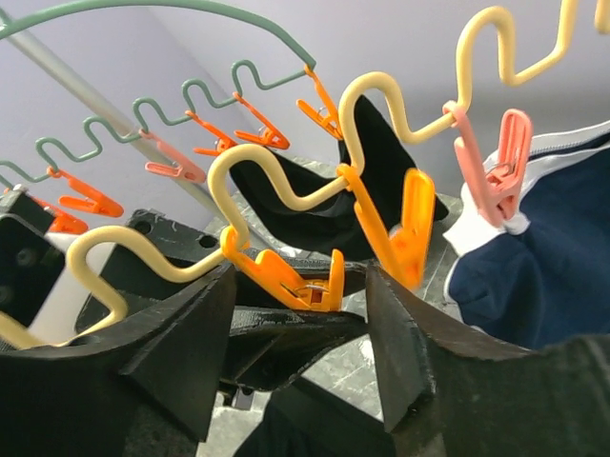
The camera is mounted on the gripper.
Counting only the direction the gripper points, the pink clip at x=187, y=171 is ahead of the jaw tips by 20.4 cm.
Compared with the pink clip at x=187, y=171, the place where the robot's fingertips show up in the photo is lower.
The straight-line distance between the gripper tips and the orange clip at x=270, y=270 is 1.1 cm.
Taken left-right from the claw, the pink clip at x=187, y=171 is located 12.3 cm left.
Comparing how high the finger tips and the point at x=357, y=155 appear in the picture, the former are lower.
